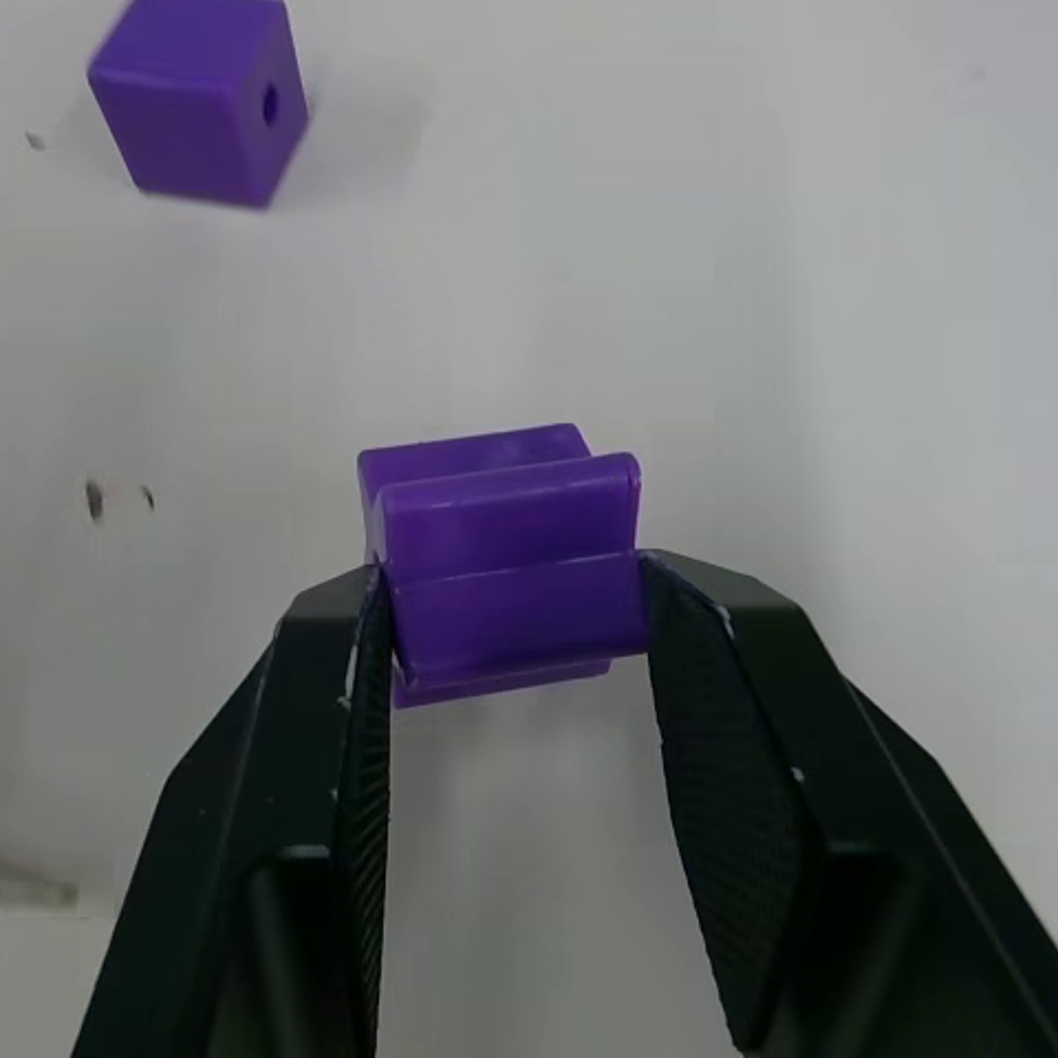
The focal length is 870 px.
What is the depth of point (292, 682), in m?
0.07
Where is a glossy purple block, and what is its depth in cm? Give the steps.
Location: (503, 534)
Opposite edges: (389, 577), (634, 544)
Size in the image = sqrt((634 - 389)^2 + (577 - 544)^2) = 247 px
True size ≈ 2.8 cm
Distance = focal length * true size / size in the image = 870 * 2.8 / 247 = 9.9 cm
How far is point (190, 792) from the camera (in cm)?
6.5
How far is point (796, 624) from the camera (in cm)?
7.3
